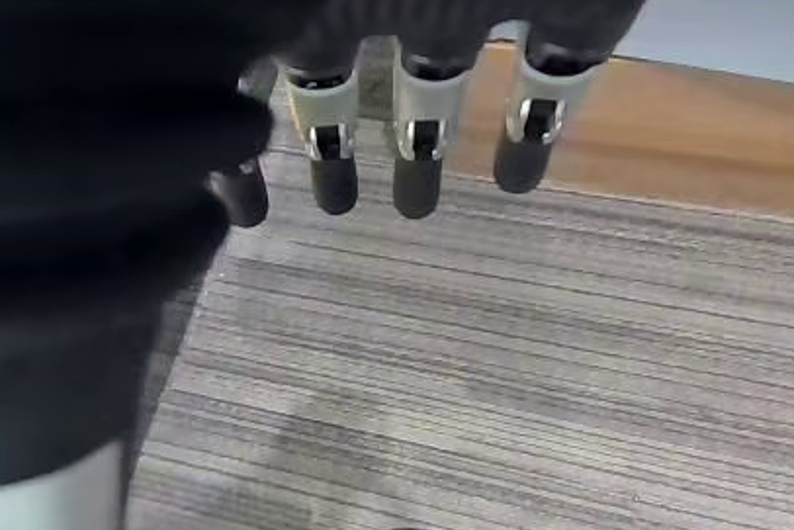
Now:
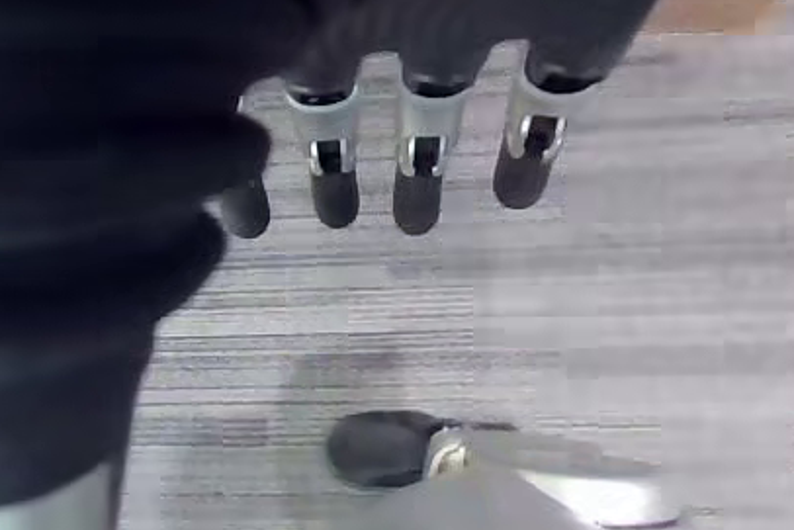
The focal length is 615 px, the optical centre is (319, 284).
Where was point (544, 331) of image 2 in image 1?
[620, 492]
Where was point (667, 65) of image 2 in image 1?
[790, 248]
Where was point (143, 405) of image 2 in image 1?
[191, 466]
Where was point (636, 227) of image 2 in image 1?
[735, 406]
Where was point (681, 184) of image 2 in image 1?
[790, 372]
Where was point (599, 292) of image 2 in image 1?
[686, 465]
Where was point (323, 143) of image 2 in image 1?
moved
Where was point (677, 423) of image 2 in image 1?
out of view
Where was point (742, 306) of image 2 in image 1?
out of view
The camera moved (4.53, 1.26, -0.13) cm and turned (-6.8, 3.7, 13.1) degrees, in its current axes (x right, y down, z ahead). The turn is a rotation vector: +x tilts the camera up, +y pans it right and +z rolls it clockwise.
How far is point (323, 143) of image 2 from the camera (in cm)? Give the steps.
Match in image 1: it moved, so can't triangulate
Depth by eye ≈ 19.5 cm
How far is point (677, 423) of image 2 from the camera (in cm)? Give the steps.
Match in image 1: out of view, so can't triangulate
Depth by eye ≈ 55.4 cm
